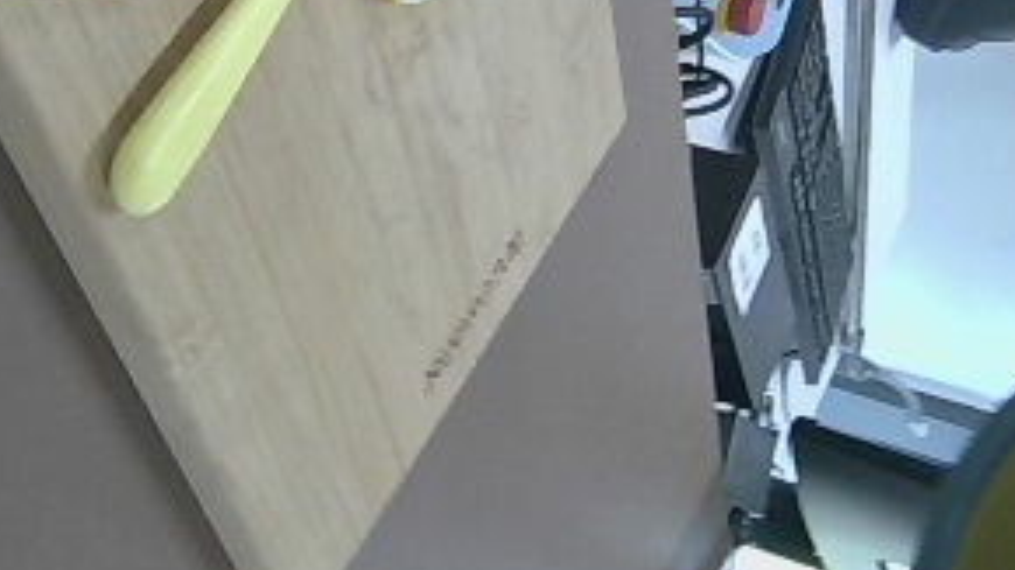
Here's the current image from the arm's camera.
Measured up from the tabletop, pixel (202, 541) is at 0 in.
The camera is 9 in above the tabletop.
